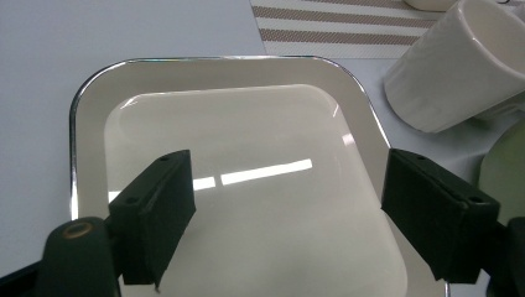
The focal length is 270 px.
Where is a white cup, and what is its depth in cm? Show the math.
Location: (456, 74)
Edge pixels: (426, 33), (495, 104)
Span in the image = sqrt((495 - 426)^2 + (104 - 33)^2) = 99 px
Real span: about 5.8 cm
Depth = focal length * real span / span in the image = 270 * 5.8 / 99 = 15.8 cm
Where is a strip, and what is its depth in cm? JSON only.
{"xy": [269, 12], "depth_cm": 20.2}
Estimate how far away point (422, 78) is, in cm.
16.7
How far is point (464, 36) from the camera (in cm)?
14.0
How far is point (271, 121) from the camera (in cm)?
15.9
